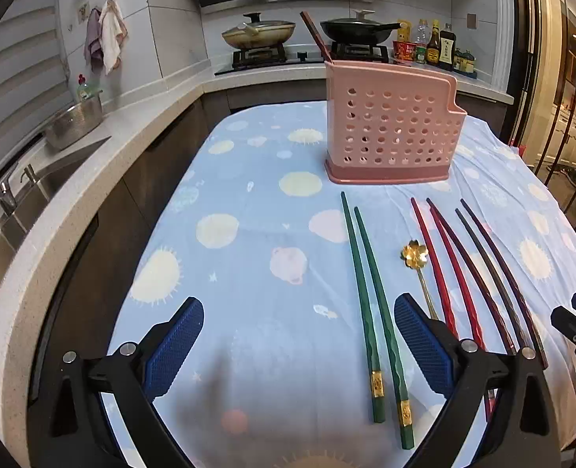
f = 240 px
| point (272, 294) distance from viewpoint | 20.0 cm. |
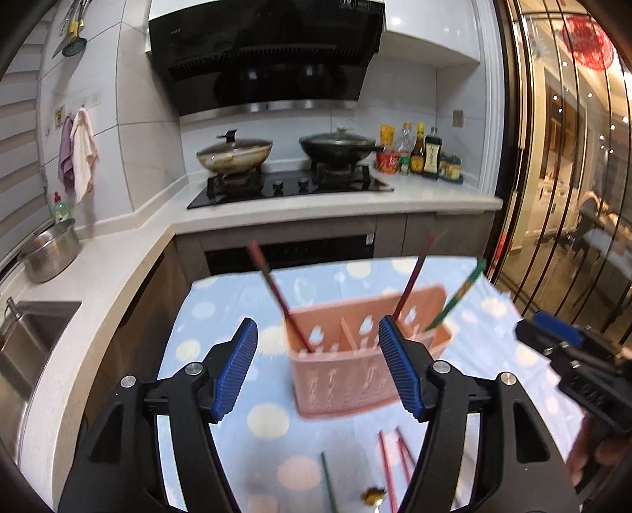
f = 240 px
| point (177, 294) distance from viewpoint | 68.4 cm. |
